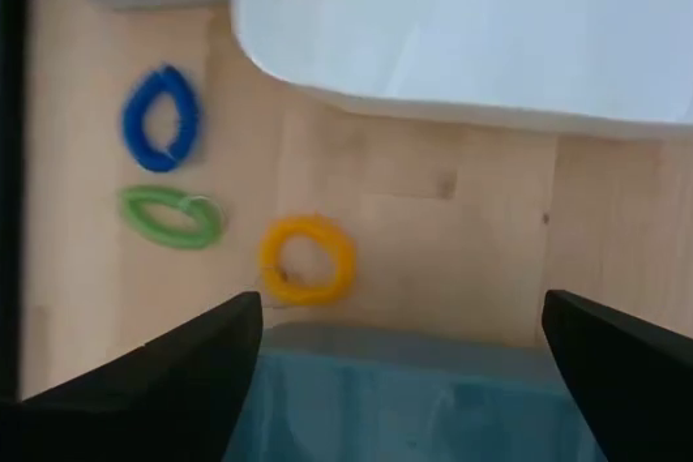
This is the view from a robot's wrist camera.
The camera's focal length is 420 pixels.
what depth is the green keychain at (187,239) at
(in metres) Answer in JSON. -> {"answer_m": 0.225}
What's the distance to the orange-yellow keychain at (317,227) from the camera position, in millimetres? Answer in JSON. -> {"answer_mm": 215}
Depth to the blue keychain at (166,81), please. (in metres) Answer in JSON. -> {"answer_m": 0.225}
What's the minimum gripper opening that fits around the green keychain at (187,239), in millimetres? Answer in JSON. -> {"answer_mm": 31}
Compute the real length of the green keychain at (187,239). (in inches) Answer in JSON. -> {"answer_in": 2.3}
